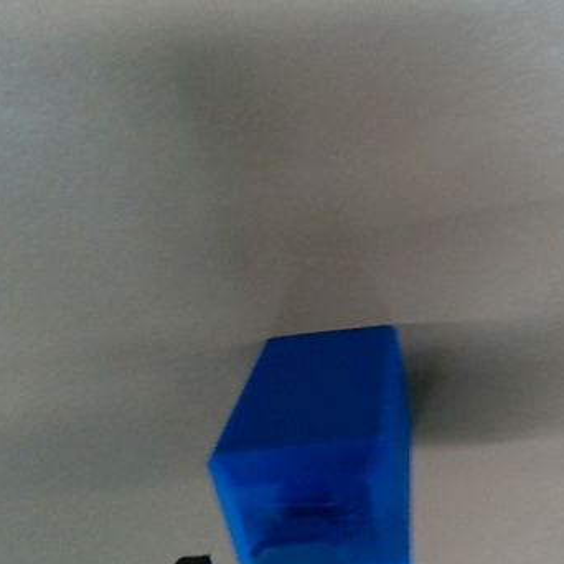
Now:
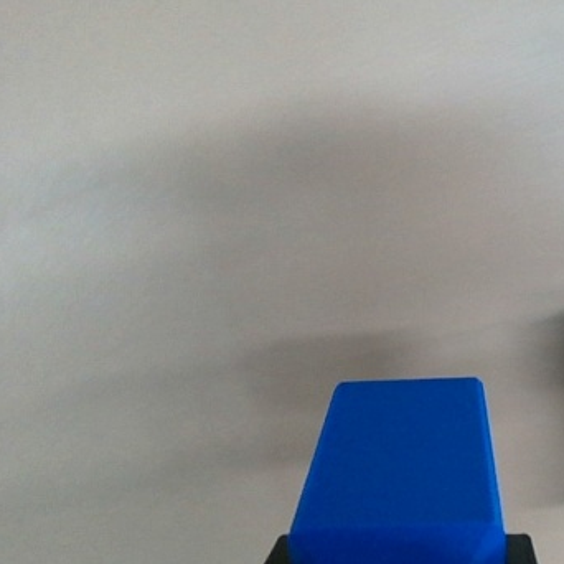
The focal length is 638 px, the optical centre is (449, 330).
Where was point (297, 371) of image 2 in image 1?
[312, 243]
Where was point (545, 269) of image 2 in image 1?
out of view
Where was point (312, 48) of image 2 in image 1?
out of view
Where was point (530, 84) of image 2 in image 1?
out of view
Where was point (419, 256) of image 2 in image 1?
[499, 84]
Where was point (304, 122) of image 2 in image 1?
out of view
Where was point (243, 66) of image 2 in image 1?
out of view
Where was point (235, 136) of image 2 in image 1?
out of view
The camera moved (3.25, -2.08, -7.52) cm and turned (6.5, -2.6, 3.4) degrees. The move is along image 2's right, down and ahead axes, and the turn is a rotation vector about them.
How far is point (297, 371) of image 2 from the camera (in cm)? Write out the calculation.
Match in image 1: (312, 243)
Lens distortion: small
Without the rotation = (312, 243) rotated by (-6.5, 2.6, -3.4) degrees = (340, 324)
Parallax in y = 324 - 371 = -47 px
Pixels from centre = 324 - 330 = -6 px
Depth = (focal length × move down - pixels from centre × move ahead) / parallax = (638 × (-2.08) - (-6) × (-7.52)) / (-47) = (-1327.04 - 45.12) / (-47) = -1372.16 / (-47) = 29.2 cm
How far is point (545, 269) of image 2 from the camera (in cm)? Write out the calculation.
Match in image 1: out of view, so can't triangulate
Depth by eye ≈ 27.0 cm
